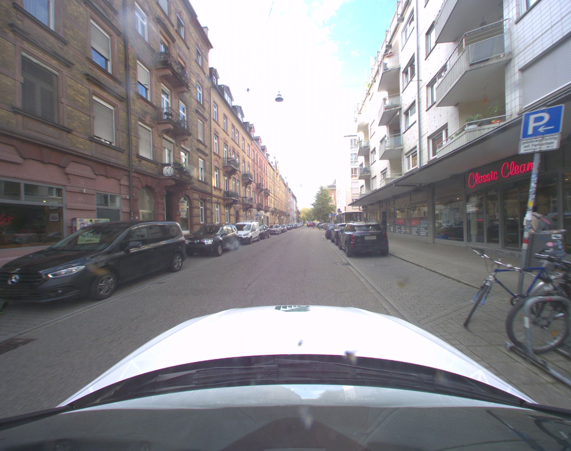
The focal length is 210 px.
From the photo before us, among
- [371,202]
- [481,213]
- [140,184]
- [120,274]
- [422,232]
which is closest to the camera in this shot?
[120,274]

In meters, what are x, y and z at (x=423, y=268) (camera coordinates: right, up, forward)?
(4.12, -1.34, 6.55)

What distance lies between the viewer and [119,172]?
1075 cm

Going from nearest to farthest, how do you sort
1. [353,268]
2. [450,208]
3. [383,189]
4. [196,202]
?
1. [353,268]
2. [450,208]
3. [383,189]
4. [196,202]

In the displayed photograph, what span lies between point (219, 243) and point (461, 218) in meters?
11.7

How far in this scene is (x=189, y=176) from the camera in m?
16.8

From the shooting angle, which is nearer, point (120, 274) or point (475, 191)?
point (120, 274)

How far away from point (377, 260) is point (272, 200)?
45852 mm

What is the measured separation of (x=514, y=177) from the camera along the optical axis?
277 inches

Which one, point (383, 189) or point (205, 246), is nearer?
point (205, 246)

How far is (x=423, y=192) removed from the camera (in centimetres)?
1304

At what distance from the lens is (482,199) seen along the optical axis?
37.9ft

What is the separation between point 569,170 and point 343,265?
645 cm

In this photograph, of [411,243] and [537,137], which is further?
[411,243]

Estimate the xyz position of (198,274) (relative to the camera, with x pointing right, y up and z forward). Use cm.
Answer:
(-289, -159, 681)

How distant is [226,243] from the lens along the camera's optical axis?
12.0 m

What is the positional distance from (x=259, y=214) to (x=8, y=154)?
28.7 m

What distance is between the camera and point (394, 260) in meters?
8.30

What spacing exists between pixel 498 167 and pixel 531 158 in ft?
3.69

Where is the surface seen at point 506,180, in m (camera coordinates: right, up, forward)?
(7.56, 1.51, 7.44)

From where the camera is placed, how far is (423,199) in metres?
13.0

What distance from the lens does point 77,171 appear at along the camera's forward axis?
8727 millimetres

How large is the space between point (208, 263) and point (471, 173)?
11540 mm
